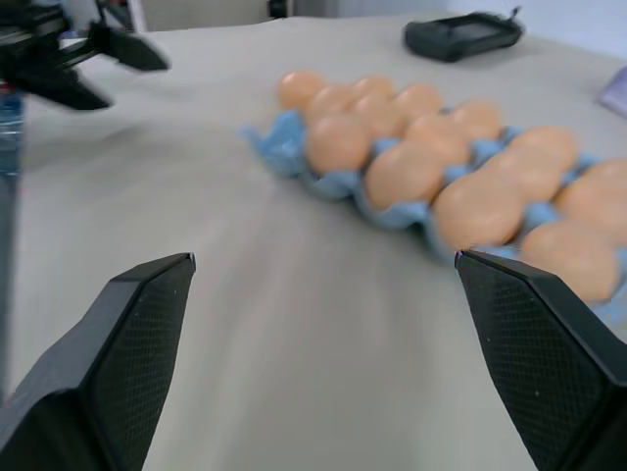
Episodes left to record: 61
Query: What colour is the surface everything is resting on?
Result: Pale grey or off-white
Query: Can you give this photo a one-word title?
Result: Eggs
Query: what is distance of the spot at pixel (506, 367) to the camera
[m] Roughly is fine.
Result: 0.08 metres.
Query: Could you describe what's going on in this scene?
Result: A gripper with two dark, textured fingers is held over a pale tabletop, with a blue tray of brown eggs off to the right. A black object lies near the back of the table, and part of some dark equipment shows at the upper left. The view is a bit blurry.
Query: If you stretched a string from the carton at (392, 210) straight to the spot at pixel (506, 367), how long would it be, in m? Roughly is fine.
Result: 0.14 metres.
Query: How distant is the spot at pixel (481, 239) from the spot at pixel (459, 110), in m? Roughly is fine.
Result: 0.13 metres.
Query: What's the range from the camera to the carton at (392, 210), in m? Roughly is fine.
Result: 0.22 metres.
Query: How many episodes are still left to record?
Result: There are 61 episodes left to record.
